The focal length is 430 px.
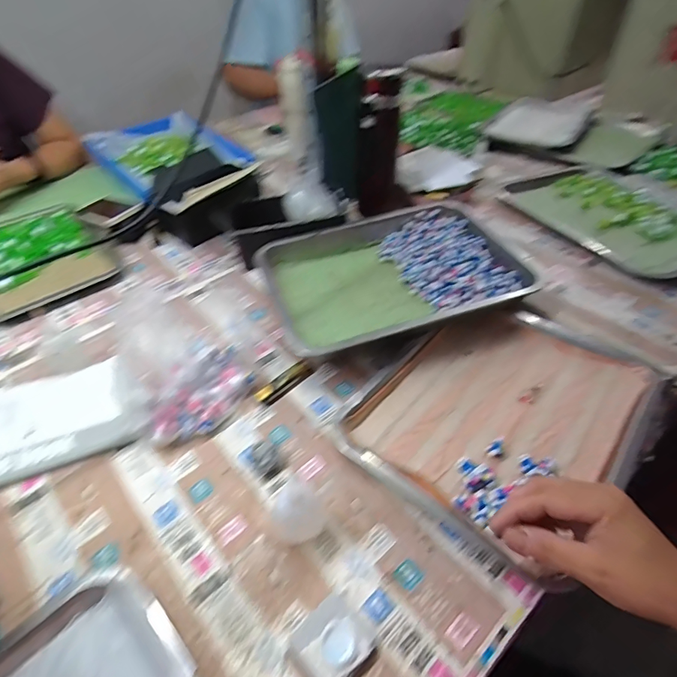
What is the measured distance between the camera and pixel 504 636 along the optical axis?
13.15 inches

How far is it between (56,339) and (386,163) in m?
0.55

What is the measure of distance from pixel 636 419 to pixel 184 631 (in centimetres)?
48.1

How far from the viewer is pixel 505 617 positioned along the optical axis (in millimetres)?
342

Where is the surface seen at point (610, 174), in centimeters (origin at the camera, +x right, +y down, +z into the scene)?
(49.2, -29.6, 77.5)

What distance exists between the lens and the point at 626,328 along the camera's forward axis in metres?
0.54

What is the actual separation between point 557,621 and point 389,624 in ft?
0.80

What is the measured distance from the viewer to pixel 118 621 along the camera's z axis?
1.097 ft

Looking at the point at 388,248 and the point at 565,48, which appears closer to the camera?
the point at 388,248

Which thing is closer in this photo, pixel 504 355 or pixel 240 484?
pixel 240 484

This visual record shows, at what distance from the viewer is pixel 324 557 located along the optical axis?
0.38m

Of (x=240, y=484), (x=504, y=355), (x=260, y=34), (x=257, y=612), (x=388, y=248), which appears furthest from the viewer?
(x=260, y=34)

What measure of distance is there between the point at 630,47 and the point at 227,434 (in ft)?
3.55

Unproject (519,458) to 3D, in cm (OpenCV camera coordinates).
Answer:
(18.5, 12.3, 43.9)

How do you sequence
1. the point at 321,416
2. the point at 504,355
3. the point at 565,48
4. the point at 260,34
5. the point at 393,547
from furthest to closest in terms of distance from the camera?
the point at 260,34
the point at 565,48
the point at 504,355
the point at 321,416
the point at 393,547

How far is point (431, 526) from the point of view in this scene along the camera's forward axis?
15.49 inches

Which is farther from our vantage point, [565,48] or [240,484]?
[565,48]

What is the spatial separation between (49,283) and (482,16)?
1248mm

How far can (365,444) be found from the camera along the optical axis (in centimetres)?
44.5

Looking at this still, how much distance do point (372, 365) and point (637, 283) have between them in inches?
15.17

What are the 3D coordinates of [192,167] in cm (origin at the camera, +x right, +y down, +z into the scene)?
(-28.5, -33.3, 83.7)

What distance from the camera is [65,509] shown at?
0.41m

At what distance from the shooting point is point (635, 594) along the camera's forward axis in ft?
0.87
